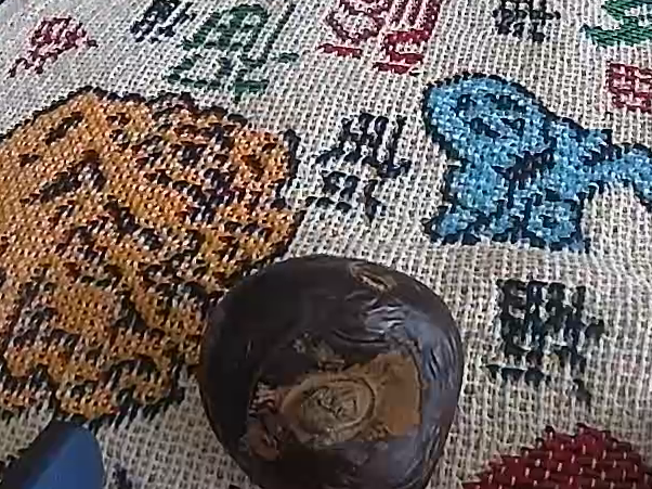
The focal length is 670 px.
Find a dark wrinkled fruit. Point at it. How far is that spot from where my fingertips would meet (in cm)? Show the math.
Where the fingertips would meet: pixel (385, 417), depth ~ 12.9 cm
Dark wrinkled fruit: pixel (330, 360), depth ~ 9.2 cm
Forward = object depth - fingertip depth = 9.2 - 12.9 = -3.7 cm
Right of the fingertips ~ -0.8 cm
Down from the fingertips ~ -1.9 cm
Straight-line distance = sqrt(forward**2 + right**2 + down**2) = sqrt((-3.7)**2 + (-0.8)**2 + (-1.9)**2) = 4.2 cm
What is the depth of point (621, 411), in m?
0.11
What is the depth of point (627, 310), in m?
0.12
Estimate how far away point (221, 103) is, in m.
0.16
